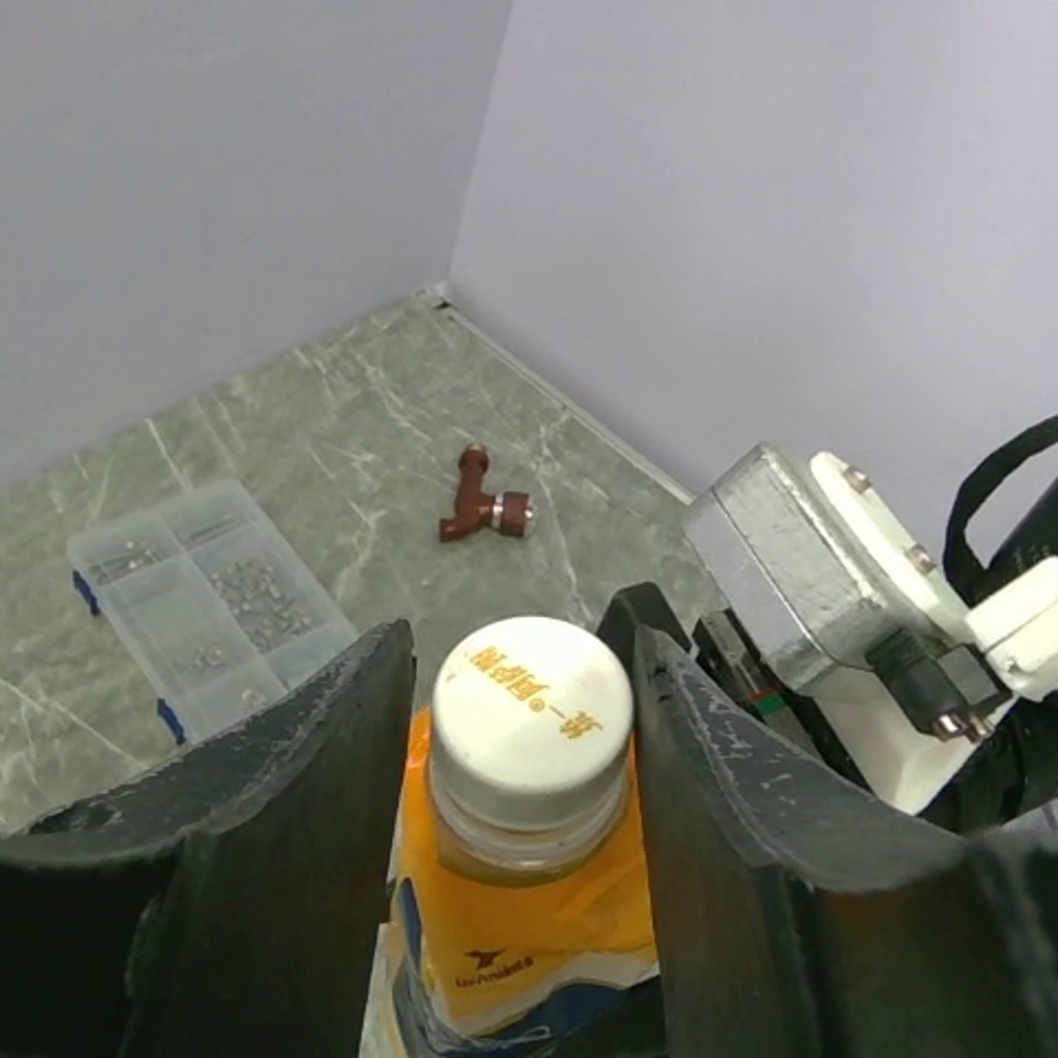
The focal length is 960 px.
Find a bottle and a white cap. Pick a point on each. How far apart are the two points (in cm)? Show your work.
Bottle: at (521, 931), depth ≈ 15.6 cm
White cap: at (534, 704), depth ≈ 13.4 cm
Offset in the image plane ≈ 4.2 cm
Depth offset = 15.6 - 13.4 = 2.2 cm
Straight-line distance = √(offset in the image plane² + depth offset²) = √(4.2² + 2.2²) = 4.7 cm
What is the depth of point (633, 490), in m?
0.93
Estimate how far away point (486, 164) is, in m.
0.94
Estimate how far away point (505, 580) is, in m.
0.81
